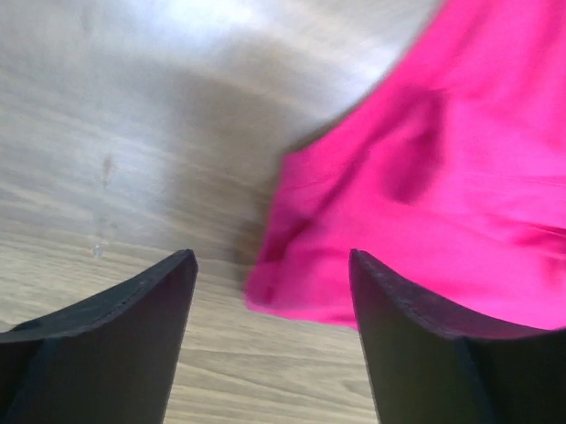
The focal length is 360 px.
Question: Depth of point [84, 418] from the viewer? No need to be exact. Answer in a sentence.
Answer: Point [84, 418] is at a depth of 71 mm.

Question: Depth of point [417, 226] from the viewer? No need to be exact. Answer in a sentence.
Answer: Point [417, 226] is at a depth of 186 mm.

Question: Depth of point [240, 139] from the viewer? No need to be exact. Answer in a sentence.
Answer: Point [240, 139] is at a depth of 165 mm.

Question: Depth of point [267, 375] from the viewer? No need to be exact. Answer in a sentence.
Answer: Point [267, 375] is at a depth of 221 mm.

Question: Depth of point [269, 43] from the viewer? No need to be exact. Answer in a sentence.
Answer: Point [269, 43] is at a depth of 152 mm.

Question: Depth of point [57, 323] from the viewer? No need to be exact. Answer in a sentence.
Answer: Point [57, 323] is at a depth of 75 mm.

